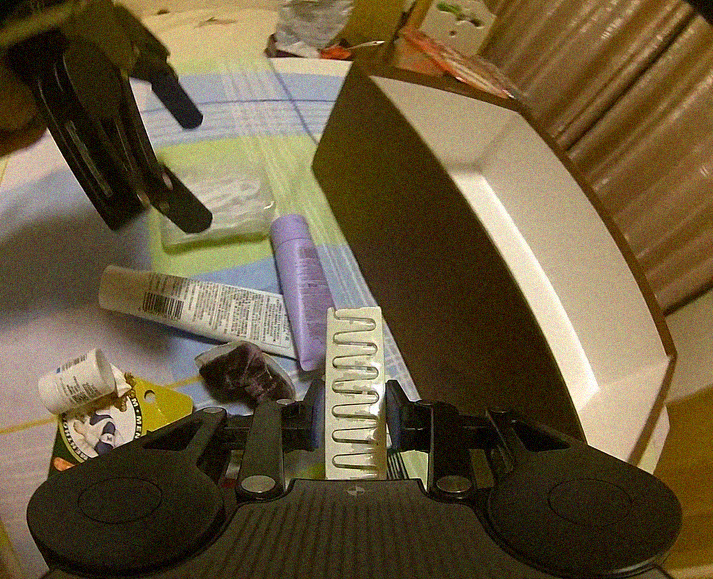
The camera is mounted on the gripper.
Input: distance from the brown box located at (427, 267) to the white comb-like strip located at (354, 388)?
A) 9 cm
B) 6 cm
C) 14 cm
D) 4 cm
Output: A
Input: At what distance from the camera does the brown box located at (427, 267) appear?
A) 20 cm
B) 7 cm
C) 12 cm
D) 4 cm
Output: A
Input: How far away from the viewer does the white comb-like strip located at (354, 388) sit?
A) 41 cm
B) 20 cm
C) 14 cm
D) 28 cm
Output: C
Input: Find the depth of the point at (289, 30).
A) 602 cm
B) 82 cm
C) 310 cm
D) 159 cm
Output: B
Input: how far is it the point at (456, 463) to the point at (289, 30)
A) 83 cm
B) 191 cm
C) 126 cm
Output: C
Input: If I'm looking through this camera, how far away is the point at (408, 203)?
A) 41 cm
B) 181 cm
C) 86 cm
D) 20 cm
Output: D
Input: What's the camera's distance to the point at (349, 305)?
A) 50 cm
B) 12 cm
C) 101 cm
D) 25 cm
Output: D
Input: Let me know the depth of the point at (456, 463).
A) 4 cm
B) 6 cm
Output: B
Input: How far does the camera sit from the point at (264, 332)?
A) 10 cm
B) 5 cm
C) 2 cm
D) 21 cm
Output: D
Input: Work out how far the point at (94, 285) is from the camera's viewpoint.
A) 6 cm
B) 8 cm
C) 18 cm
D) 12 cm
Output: C
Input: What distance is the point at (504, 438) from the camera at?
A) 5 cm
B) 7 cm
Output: B
